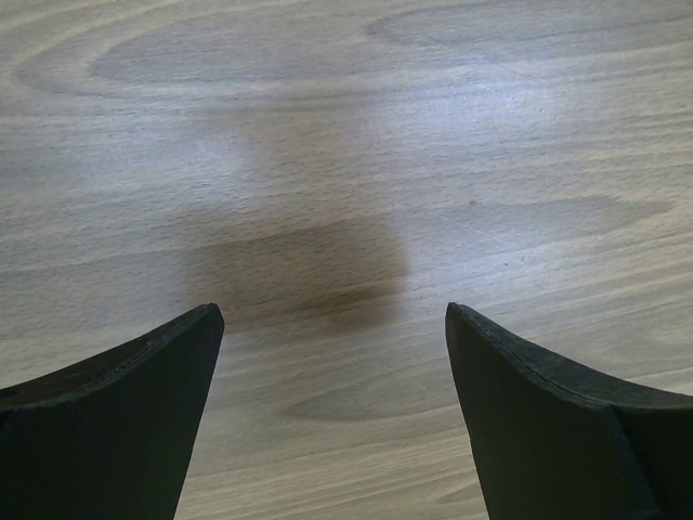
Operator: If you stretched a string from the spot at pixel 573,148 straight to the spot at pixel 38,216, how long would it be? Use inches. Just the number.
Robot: 8.2
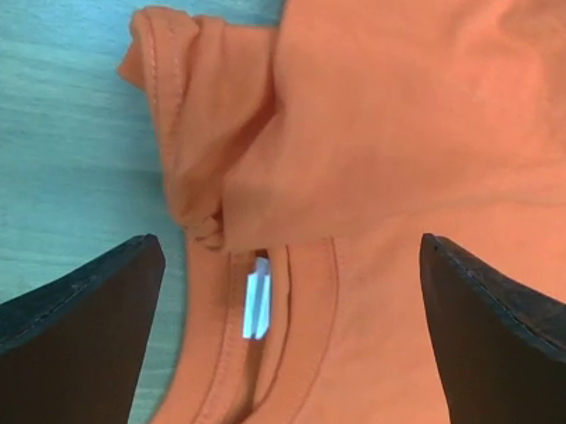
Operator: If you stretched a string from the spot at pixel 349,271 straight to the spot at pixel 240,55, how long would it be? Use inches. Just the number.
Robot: 4.1
